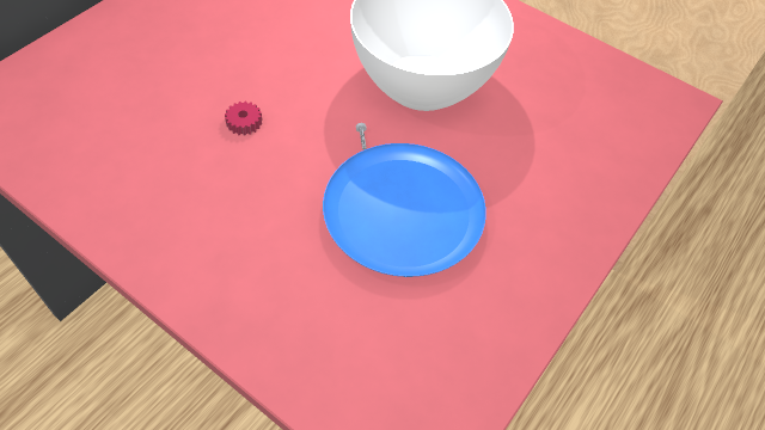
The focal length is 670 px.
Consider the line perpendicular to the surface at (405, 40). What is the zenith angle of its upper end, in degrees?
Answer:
54
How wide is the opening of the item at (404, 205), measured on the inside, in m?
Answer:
0.21
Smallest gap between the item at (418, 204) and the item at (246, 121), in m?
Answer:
0.14
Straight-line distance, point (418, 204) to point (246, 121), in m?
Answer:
0.27
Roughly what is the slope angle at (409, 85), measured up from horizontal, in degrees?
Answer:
78
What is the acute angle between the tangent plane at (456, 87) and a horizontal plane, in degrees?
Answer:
77
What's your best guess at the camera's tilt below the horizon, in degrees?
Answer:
55
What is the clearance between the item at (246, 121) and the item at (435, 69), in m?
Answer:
0.15
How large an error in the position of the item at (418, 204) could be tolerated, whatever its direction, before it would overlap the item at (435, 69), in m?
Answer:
0.06
